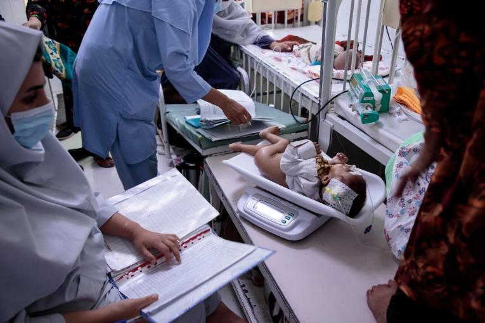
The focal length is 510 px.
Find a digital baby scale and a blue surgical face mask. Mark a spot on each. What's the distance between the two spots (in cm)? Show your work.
Digital baby scale: at (278, 215), depth ≈ 141.1 cm
Blue surgical face mask: at (32, 125), depth ≈ 109.5 cm
Difference in the image plane ≈ 58.9 cm
Depth difference = 141.1 − 109.5 = 31.6 cm
Distance = √(difference in the image plane² + depth difference²) = √(58.9² + 31.6²) = 66.8 cm
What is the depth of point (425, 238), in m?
0.92
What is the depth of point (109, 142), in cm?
186.7
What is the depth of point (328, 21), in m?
1.64
